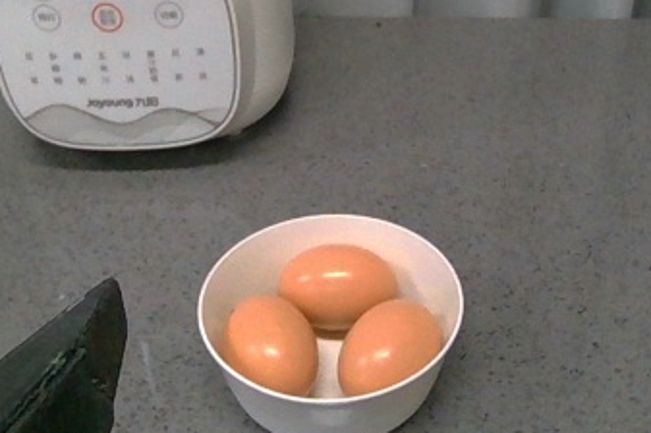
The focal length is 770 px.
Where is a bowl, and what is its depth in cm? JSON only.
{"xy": [325, 418], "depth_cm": 31.5}
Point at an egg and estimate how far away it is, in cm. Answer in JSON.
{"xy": [333, 281], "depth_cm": 37.0}
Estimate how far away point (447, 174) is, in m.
0.514
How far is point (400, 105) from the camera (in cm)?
60.0
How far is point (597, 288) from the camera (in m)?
0.419
